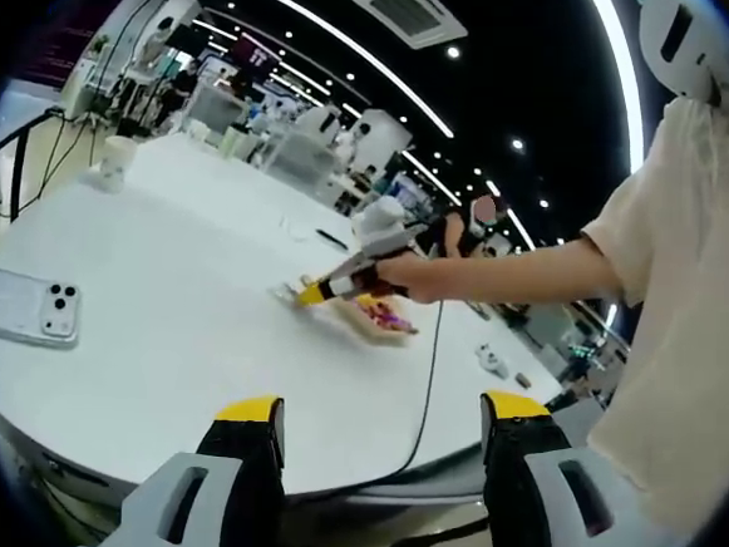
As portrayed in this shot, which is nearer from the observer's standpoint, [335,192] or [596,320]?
[335,192]

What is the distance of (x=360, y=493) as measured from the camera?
205 mm

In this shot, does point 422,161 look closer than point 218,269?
No

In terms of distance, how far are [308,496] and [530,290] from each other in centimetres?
33.5

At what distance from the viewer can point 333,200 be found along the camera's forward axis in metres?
3.14

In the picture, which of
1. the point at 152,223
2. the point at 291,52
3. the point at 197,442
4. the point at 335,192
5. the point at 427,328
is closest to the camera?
the point at 197,442

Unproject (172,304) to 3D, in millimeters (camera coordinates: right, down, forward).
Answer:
(-224, 36, 250)

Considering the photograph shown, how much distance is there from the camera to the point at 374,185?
4.35 meters

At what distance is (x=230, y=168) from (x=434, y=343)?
889mm

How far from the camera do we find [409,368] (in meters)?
0.48

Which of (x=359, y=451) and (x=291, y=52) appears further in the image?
(x=291, y=52)

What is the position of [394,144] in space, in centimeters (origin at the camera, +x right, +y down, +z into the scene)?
(57.9, -257.2, 486.4)

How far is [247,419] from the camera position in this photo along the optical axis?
8.4 cm

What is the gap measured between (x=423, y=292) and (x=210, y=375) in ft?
0.92

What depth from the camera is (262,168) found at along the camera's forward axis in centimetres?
165.9

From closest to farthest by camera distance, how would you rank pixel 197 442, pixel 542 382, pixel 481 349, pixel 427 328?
1. pixel 197 442
2. pixel 427 328
3. pixel 481 349
4. pixel 542 382

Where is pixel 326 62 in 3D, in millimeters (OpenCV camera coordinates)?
(-849, -4386, 4211)

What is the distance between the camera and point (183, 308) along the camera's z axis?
0.852 feet

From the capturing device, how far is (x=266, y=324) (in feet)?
1.12

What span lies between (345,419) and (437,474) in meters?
0.15

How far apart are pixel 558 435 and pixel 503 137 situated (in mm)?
4363

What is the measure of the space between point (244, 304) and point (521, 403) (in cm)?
34.6

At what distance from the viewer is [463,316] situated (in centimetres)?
115.1
